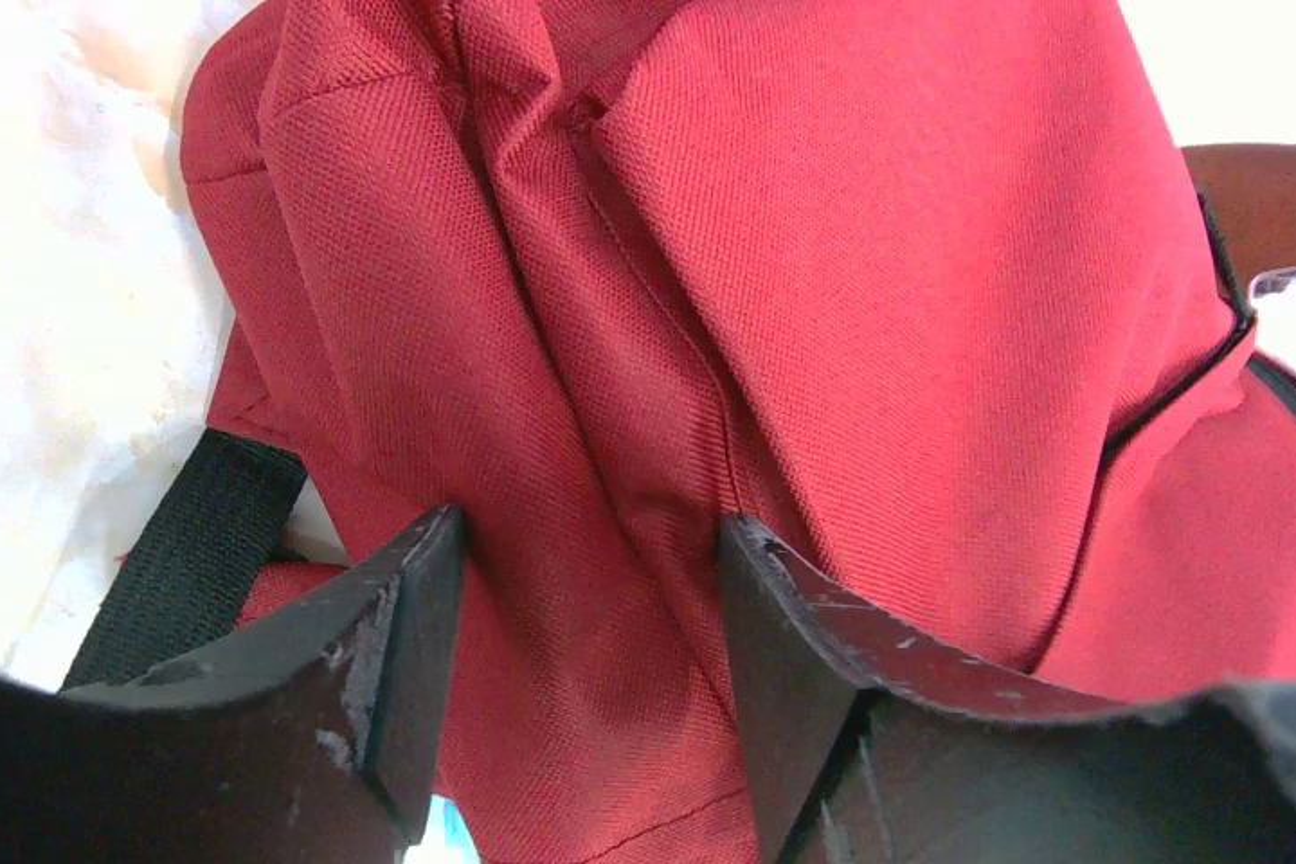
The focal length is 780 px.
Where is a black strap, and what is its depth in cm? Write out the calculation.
Location: (200, 553)
Opposite edges: (135, 546), (242, 605)
Size in the image = √((242 − 135)² + (605 − 546)²) = 122 px
Real size ≈ 2.6 cm
Depth = focal length × real size / size in the image = 780 × 2.6 / 122 = 16.6 cm
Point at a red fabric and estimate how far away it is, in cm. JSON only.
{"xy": [677, 261], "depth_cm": 12.8}
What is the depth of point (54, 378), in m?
0.16
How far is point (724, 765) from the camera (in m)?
0.16
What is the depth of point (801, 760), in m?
0.09
